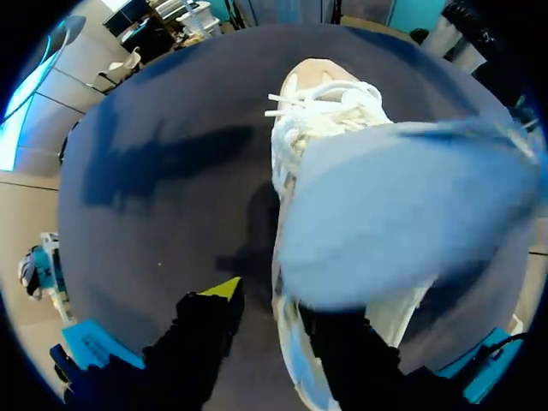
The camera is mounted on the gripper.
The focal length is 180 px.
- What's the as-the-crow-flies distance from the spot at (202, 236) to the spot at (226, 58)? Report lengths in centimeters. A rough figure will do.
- It's about 26 cm.
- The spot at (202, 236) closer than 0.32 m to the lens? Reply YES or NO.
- YES.
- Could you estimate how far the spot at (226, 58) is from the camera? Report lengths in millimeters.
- It's 196 mm away.
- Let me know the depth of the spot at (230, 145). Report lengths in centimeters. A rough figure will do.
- I'd estimate 19 cm.
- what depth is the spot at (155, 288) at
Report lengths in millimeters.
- The spot at (155, 288) sits about 196 mm away.
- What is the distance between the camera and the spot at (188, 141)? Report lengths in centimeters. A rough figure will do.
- 19 cm from the camera.
